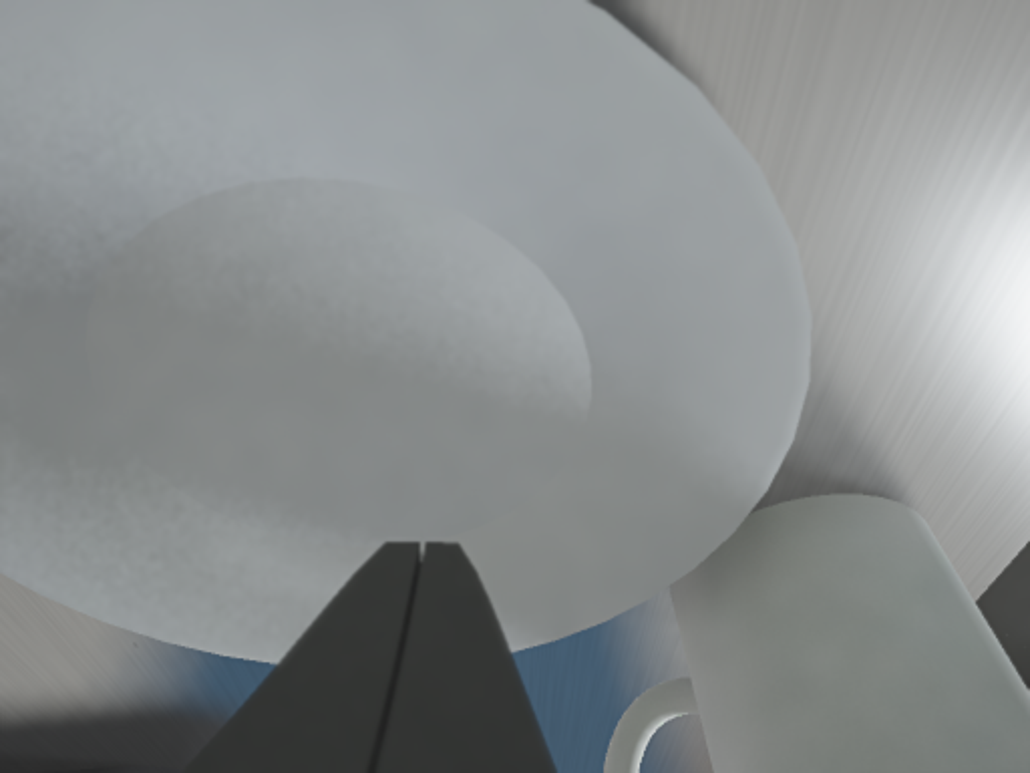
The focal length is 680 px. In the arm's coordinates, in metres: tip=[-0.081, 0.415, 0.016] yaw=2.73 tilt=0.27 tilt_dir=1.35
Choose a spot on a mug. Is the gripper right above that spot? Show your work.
Mug: at (835, 653)
Going straight down, the gripper lands at: (435, 372)
Error right in the image ≈ 0.088 m
Error up in the image ≈ -0.054 m
Image right, in the arm's axes = (cos(yaw), sin(yaw)) = (cos(2.73), sin(2.73)) = (-0.916, 0.400)
Image up, in the arm's axes = (-sin(yaw), cos(yaw)) = (-0.400, -0.916)
Move = error right × image right + error up × image up = 0.088 × (-0.916, 0.400) + (-0.054) × (-0.400, -0.916) = (-0.059, 0.085) m
Target = tip + move = (-0.081, 0.415) + (-0.059, 0.085) = (-0.140, 0.500) m
Distance to move = √((-0.059)² + 0.085²) = 0.103 m
Lined up (within 0.02 m)? 0.103 ≥ 0.02, so no
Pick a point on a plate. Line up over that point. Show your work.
Plate: at (375, 311)
Going straight down, the gripper lands at: (435, 372)
Error right in the image ≈ -0.010 m
Error up in the image ≈ 0.016 m
Image right, in the arm's axes = (cos(yaw), sin(yaw)) = (cos(2.73), sin(2.73)) = (-0.916, 0.400)
Image up, in the arm's axes = (-sin(yaw), cos(yaw)) = (-0.400, -0.916)
Move = error right × image right + error up × image up = -0.010 × (-0.916, 0.400) + 0.016 × (-0.400, -0.916) = (0.003, -0.019) m
Target = tip + move = (-0.081, 0.415) + (0.003, -0.019) = (-0.078, 0.396) m
Distance to move = √(0.003² + (-0.019)²) = 0.019 m
Already lined up (within 0.02 m)? 0.019 < 0.02, so yes
